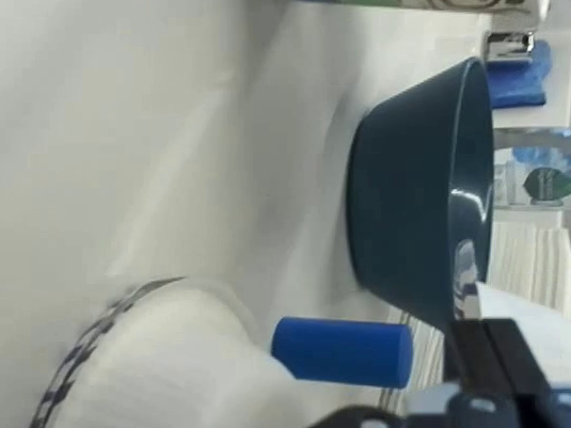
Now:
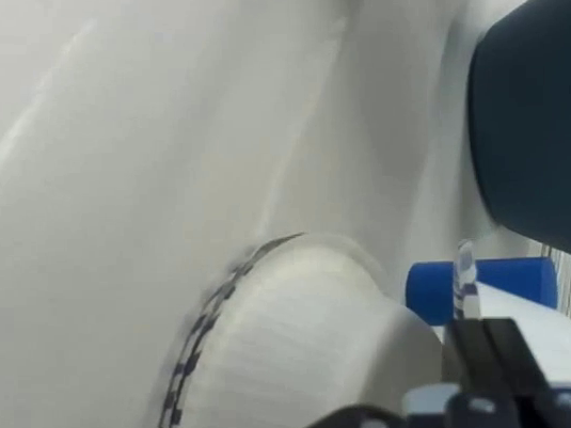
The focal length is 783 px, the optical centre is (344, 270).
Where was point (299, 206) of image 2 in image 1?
[181, 250]
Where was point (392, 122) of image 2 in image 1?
[276, 181]
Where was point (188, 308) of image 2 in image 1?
[63, 338]
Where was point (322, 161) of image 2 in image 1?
[208, 210]
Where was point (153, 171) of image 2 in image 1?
[46, 200]
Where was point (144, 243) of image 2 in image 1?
[28, 269]
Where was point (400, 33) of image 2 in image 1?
[293, 100]
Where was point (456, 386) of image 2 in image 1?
on the gripper
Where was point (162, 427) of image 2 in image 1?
out of view
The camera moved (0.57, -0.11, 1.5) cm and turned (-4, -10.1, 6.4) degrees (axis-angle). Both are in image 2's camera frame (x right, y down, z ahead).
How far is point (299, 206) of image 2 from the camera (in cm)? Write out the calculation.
In image 1: (181, 250)
Lens distortion: small
With the camera's turn undone = (181, 250) rotated by (4, 10.1, -6.4) degrees = (317, 206)
Disparity in x = 317 - 299 = 18 px
Pixels from centre = 317 - 344 = -27 px
Depth = (focal length · move right - pixels from centre · move ahead) / disparity = (783 · 0.57 - (-27) · 1.5) / 18 = (446.31 - (-40.5)) / 18 = 486.81 / 18 = 27.0 cm
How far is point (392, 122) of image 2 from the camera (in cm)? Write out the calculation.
In image 1: (276, 181)
Lens distortion: small
With the camera's turn undone = (276, 181) rotated by (4, 10.1, -6.4) degrees = (401, 126)
Disparity in x = 401 - 392 = 9 px, too small to triangulate
Estimated depth ≈ 34.7 cm
